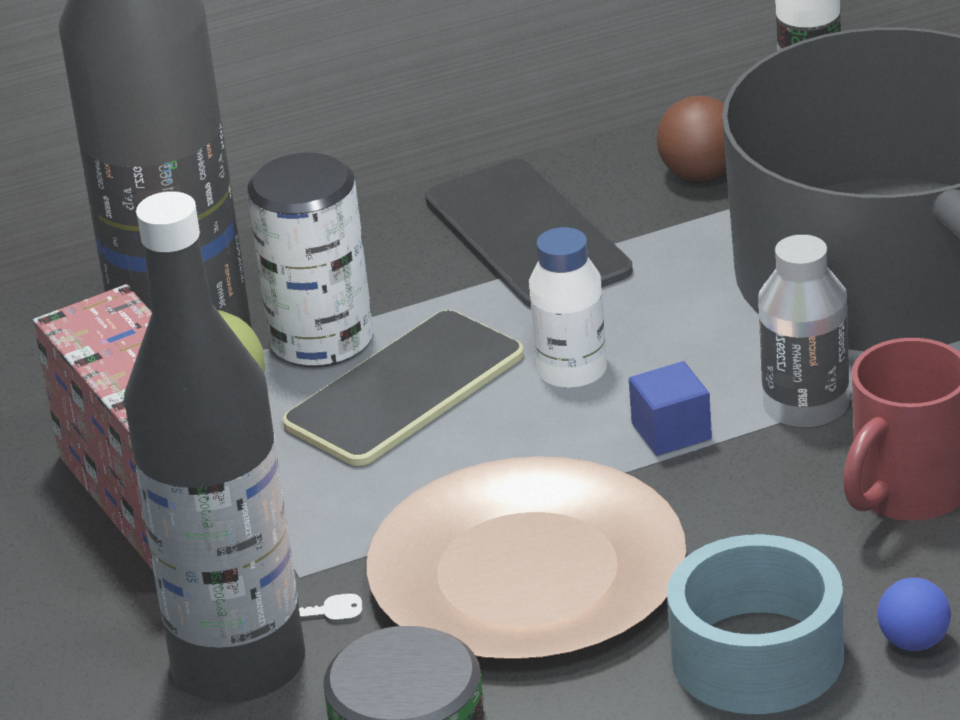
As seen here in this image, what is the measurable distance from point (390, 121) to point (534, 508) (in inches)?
25.99

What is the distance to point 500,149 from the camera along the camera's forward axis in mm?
2662

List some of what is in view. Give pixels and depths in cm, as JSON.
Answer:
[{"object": "cube", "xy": [670, 408], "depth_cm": 203.9}, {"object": "ball", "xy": [693, 139], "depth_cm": 226.0}]

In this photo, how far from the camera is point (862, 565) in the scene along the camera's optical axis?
1958 mm

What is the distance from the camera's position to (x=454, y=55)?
2.60m

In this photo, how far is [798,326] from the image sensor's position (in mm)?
2025

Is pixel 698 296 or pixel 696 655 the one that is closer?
pixel 696 655

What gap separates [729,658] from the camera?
184.4 centimetres

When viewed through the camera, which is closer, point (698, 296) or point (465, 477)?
point (465, 477)

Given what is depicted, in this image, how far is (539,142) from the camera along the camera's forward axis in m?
2.67

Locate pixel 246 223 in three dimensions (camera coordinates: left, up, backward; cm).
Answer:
(17.7, 10.3, -261.4)

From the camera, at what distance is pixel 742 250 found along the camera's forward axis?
215.7 cm

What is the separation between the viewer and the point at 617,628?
190.8 cm

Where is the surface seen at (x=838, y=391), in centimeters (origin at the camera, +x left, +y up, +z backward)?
(-21.4, -1.9, -206.1)

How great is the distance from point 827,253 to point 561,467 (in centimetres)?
21.4

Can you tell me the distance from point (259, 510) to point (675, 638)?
0.775 feet

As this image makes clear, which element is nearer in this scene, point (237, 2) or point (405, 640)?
point (405, 640)

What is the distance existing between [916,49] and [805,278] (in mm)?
264
